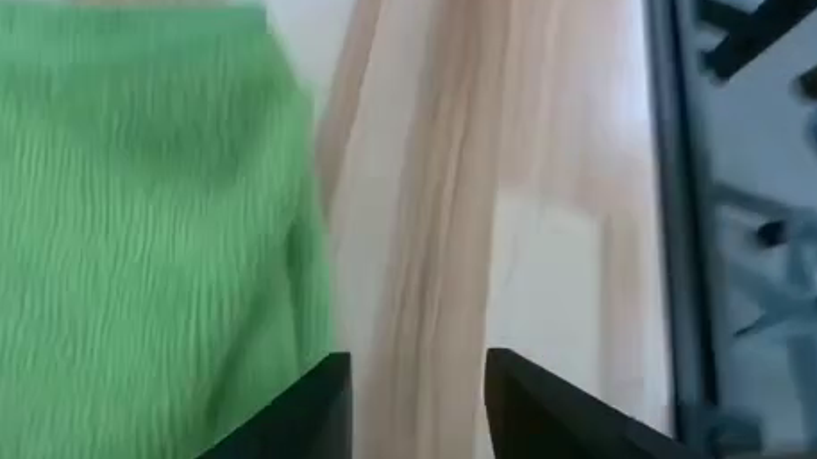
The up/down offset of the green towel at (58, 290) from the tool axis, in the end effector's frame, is 1.6 centimetres up.
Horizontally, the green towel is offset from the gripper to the left.
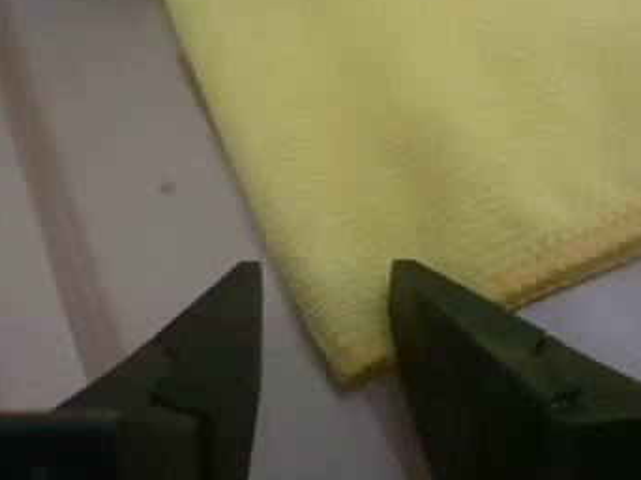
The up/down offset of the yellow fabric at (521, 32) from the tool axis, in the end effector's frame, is 3.8 centimetres up.
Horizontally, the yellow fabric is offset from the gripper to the right.
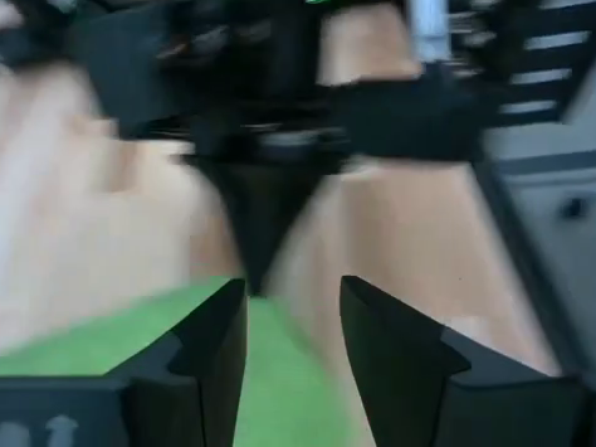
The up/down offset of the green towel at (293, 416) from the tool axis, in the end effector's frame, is 9.5 centimetres down.
